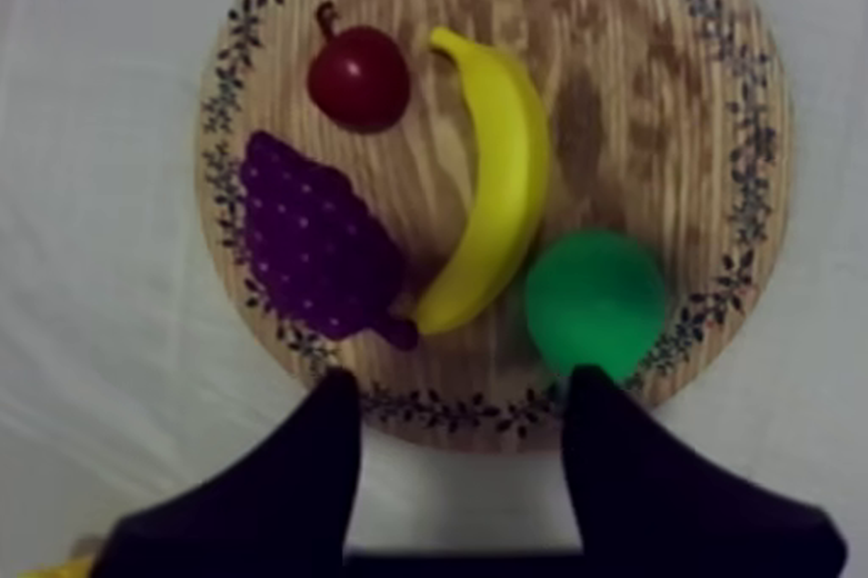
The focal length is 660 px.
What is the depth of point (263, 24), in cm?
34.2
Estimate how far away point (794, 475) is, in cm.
33.1
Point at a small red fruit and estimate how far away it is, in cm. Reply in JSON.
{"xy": [358, 72], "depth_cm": 30.0}
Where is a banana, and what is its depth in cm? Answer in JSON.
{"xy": [504, 102], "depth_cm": 29.9}
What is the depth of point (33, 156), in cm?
39.7
